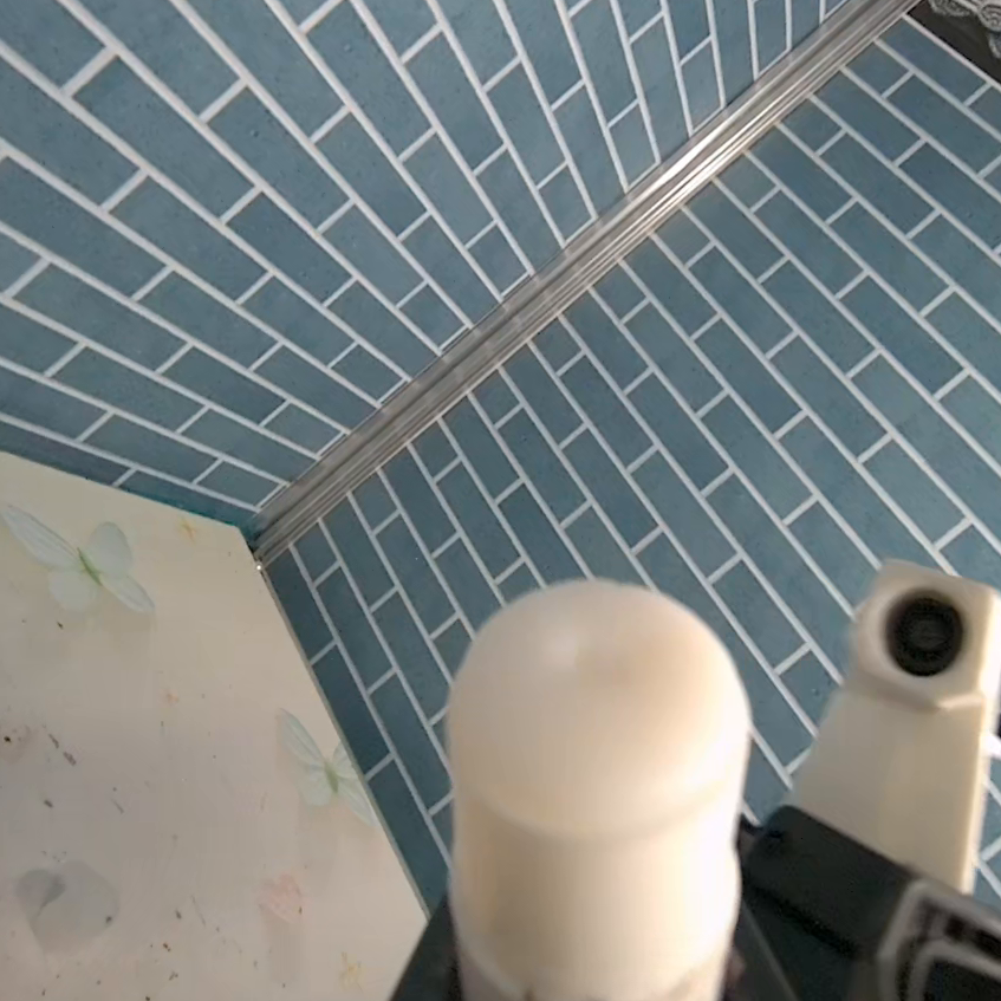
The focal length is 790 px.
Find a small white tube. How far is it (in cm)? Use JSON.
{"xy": [600, 717], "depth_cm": 6.3}
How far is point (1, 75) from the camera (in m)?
0.42
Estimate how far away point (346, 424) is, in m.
0.81
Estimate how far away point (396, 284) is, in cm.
70.3
